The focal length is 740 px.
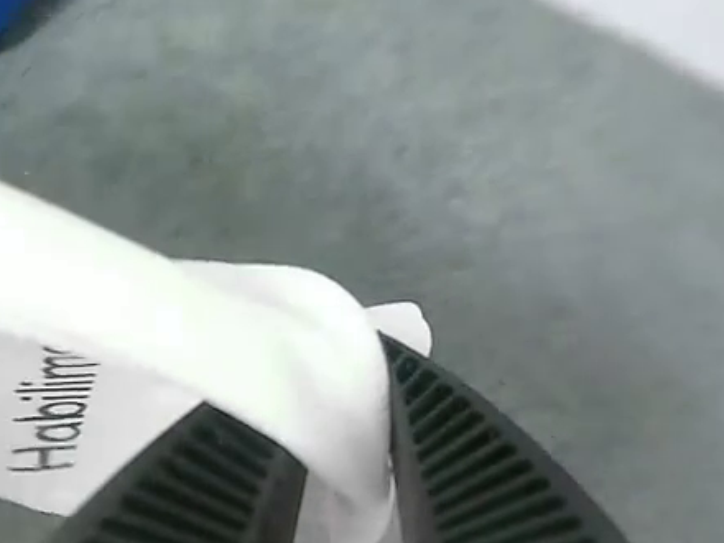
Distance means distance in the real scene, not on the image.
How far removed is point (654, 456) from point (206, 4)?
348 mm

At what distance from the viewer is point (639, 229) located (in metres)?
0.433

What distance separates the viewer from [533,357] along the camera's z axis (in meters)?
0.394

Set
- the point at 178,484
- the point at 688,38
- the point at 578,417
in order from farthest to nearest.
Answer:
the point at 688,38 → the point at 578,417 → the point at 178,484

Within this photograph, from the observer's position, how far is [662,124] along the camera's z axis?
461mm

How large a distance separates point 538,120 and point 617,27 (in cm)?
10.0

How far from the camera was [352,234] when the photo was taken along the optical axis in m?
0.394

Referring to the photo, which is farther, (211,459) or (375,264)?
(375,264)

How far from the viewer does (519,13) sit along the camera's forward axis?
46.3cm

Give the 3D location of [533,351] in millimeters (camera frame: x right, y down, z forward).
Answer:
(92, 43, 395)

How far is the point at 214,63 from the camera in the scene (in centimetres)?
40.7

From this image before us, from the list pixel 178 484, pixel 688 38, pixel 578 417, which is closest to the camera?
pixel 178 484

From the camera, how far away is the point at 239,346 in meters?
0.109

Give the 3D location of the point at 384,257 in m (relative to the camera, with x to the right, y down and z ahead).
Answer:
(0.012, -0.007, 0.394)

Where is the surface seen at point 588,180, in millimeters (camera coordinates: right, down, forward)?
(136, -55, 436)

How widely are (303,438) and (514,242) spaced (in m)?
0.320

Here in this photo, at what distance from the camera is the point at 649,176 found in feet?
1.464

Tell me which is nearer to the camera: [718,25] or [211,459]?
[211,459]

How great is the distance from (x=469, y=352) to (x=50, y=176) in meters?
0.227

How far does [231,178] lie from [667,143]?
272 mm

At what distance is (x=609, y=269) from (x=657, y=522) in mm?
136

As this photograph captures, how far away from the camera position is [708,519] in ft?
1.266

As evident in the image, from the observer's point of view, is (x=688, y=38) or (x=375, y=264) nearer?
(x=375, y=264)
